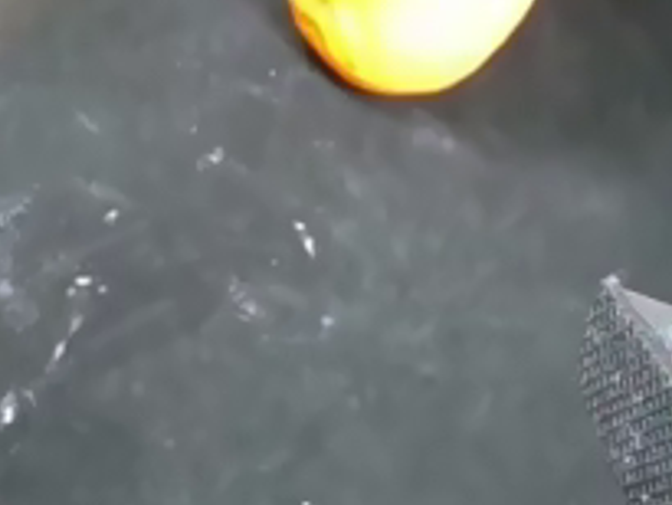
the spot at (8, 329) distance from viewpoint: 0.272 meters
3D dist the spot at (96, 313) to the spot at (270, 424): 0.056 meters
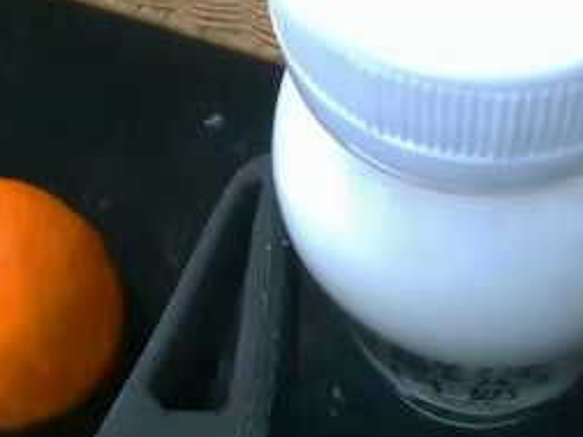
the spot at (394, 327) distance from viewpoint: 0.084 meters
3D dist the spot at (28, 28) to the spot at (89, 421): 0.168 meters
